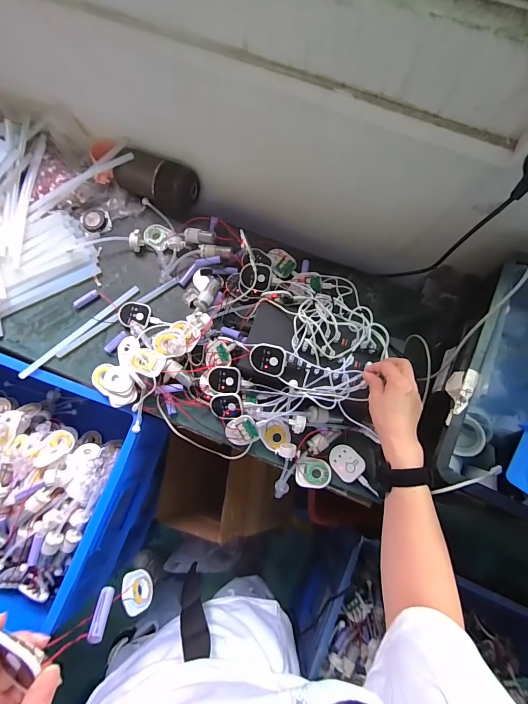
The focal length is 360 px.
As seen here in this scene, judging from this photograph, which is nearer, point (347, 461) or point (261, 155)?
point (347, 461)

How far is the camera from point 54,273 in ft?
2.218

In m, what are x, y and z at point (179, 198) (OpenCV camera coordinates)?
(-0.159, -0.287, 0.669)

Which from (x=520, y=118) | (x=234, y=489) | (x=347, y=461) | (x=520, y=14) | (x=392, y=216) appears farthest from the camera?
(x=234, y=489)

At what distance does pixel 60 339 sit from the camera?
2.211 feet

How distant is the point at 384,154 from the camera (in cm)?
60.6

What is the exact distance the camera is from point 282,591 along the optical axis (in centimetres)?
114.6

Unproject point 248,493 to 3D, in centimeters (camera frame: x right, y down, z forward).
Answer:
(-3.6, 32.7, 82.1)

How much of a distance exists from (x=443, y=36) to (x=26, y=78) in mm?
689

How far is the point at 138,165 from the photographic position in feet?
2.224

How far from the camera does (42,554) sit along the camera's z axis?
1.937 ft

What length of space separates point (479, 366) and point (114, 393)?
571 mm

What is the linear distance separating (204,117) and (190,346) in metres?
0.406

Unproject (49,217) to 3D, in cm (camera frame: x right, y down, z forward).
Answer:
(-41.6, -26.0, 69.2)

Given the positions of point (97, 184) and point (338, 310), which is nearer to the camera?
point (338, 310)

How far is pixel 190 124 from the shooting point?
25.10 inches

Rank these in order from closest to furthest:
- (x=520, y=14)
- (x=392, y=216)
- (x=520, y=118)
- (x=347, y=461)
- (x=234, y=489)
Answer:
1. (x=520, y=14)
2. (x=520, y=118)
3. (x=347, y=461)
4. (x=392, y=216)
5. (x=234, y=489)

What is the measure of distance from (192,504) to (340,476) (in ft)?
1.956

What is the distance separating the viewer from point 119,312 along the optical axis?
66.6 cm

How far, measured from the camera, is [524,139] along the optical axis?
1.372 ft

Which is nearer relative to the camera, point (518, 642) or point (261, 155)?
point (261, 155)

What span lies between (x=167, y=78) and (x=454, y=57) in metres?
0.429

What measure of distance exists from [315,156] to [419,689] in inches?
28.95
